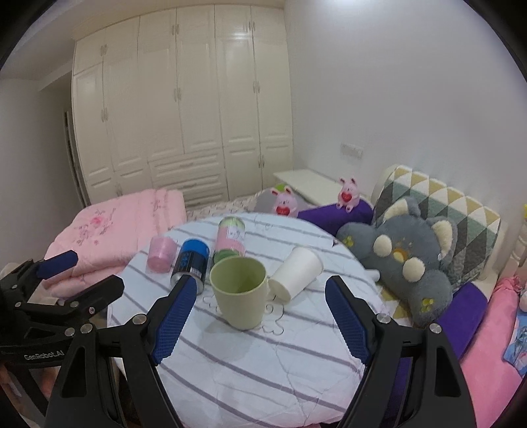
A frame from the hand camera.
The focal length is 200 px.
If a second camera were placed far out along the first camera's view direction, facing back at it, which object would it see as more distant, the grey plush toy near x=410, y=250 or the green cup near x=238, y=280?
the green cup
If the two objects were actually the same size, which would look smaller in the image, the green cup near x=238, y=280 or the grey plush toy near x=410, y=250?
the grey plush toy
In the camera image, the grey plush toy near x=410, y=250 is present on which side of the green cup near x=238, y=280: left or right?
right
Is this statement true or false: the green cup near x=238, y=280 is not to the left of the grey plush toy near x=410, y=250?
false
